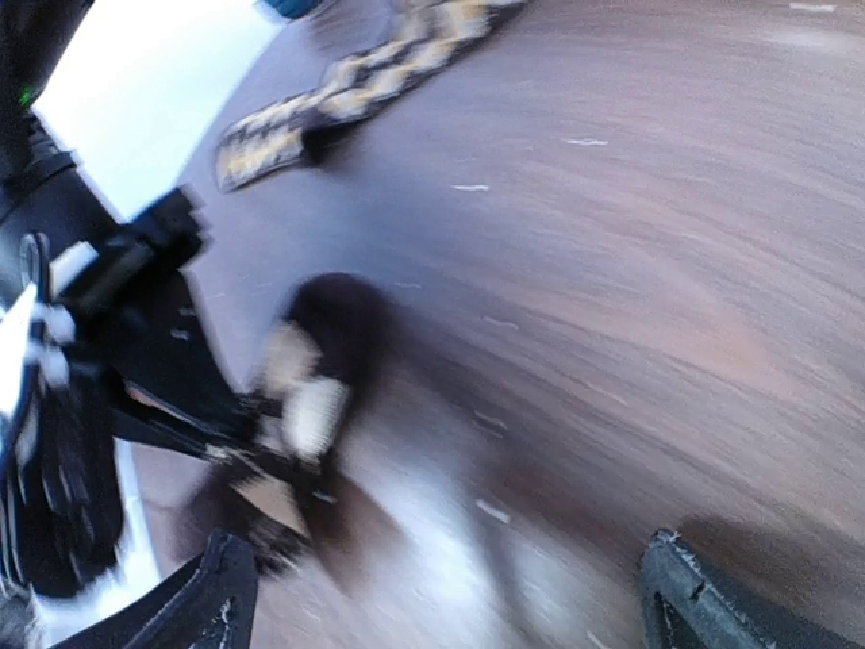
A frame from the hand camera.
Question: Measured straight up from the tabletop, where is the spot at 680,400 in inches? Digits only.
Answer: 0.0

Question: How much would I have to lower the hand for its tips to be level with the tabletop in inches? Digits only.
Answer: 1.2

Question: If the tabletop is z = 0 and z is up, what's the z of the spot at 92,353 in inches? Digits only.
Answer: 3.6

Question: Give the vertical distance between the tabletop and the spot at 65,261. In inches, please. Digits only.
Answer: 4.3

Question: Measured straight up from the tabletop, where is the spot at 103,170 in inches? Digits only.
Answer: 3.4

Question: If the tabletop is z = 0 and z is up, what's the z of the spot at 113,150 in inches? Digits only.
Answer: 3.4

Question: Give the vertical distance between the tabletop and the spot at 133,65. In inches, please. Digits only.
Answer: 5.0

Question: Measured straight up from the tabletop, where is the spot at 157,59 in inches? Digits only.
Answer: 4.1

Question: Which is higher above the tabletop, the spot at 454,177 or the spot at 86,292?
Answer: spot at 86,292

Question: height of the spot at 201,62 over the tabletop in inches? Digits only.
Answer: 1.9

